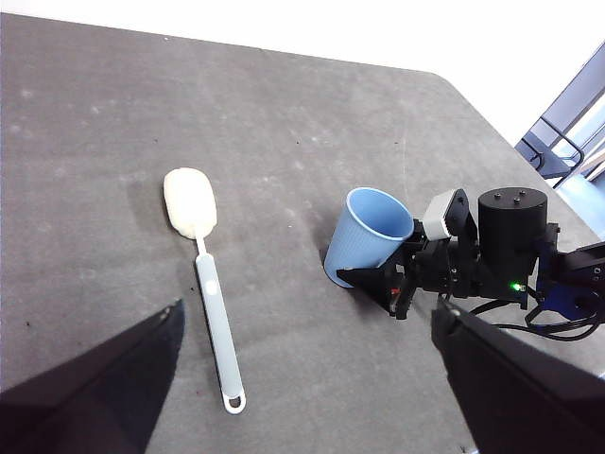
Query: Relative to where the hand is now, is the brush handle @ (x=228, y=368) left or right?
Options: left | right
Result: left
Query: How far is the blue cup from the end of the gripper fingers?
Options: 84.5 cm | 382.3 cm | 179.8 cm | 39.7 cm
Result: 39.7 cm
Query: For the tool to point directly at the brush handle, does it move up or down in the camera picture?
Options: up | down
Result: down
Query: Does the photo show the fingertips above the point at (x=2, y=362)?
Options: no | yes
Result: yes
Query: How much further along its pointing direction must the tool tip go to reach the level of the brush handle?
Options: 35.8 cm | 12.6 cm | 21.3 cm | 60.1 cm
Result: 21.3 cm
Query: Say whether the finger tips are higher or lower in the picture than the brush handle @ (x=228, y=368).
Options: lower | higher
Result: higher
